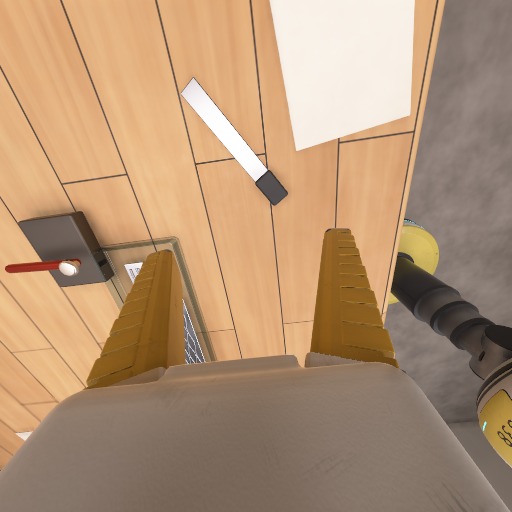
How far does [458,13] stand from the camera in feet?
2.596

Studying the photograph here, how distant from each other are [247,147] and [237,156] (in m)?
0.021

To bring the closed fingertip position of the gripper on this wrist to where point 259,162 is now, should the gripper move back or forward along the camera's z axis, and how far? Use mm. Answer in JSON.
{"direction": "forward", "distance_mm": 168}

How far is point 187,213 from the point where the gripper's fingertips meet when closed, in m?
0.252

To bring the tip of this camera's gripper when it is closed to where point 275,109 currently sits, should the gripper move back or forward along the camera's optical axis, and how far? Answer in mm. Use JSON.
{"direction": "forward", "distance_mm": 139}

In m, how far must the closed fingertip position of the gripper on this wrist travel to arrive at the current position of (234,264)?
0.258

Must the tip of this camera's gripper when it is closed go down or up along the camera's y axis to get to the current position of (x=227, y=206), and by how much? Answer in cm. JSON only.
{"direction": "up", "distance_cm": 9.0}

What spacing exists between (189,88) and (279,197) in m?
0.208

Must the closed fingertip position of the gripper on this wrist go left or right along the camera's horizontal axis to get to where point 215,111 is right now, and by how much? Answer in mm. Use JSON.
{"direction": "left", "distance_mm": 56}

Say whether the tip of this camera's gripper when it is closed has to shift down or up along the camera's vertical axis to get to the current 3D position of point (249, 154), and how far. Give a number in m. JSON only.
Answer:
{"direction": "up", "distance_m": 0.166}

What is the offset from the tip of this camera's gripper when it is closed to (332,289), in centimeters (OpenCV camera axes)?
(3.9, 1.6, -8.1)

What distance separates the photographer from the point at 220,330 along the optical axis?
0.502 meters

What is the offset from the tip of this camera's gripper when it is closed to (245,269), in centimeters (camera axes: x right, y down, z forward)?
(-1.7, 3.0, 25.9)

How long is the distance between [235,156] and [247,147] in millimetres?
24

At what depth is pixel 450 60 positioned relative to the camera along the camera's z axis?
0.852 meters

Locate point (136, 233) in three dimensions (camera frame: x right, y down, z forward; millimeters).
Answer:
(-233, -44, 391)

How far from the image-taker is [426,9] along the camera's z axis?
0.262m

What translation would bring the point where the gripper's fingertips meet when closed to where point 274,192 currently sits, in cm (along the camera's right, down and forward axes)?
(3.8, -11.0, 18.3)

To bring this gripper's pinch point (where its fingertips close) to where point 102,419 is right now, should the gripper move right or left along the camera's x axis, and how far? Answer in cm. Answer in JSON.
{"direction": "left", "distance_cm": 2.6}

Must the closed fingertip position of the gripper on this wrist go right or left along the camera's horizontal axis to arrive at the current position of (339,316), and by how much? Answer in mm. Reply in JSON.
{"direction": "right", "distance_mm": 36}
